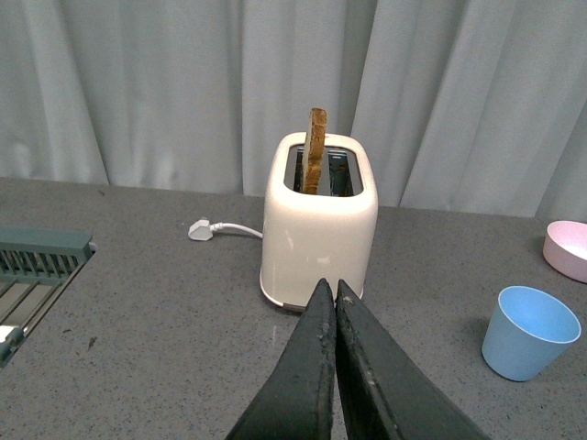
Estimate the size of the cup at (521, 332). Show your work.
Physical size ≈ 10.3 cm
Edge pixels: (489, 365), (555, 299)
Apparent size = sqrt((555 - 489)^2 + (365 - 299)^2) = 93 px
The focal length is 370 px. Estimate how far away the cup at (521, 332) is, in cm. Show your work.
Distance from the camera = focal length * physical size / apparent size = 370 * 10.3 / 93 = 41.0 cm
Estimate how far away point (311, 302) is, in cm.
8.7
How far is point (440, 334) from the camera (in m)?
0.457
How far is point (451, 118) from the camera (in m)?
0.600
